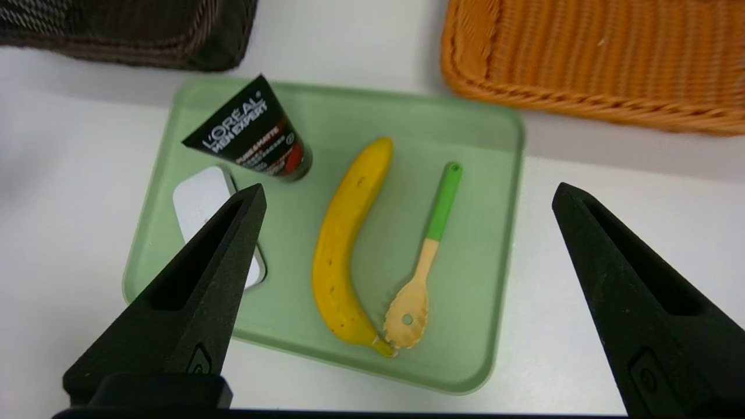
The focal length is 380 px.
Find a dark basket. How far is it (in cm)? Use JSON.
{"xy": [153, 28], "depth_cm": 44.8}
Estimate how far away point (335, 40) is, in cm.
41.8
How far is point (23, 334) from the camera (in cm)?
42.0
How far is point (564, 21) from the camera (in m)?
0.365
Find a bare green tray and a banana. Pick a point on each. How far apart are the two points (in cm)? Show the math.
Bare green tray: at (443, 130), depth ≈ 37.5 cm
Banana: at (342, 313), depth ≈ 32.9 cm
Gap in the image plane ≈ 19.5 cm
Depth gap = 37.5 - 32.9 = 4.6 cm
Distance = √(gap in the image plane² + depth gap²) = √(19.5² + 4.6²) = 20.0 cm
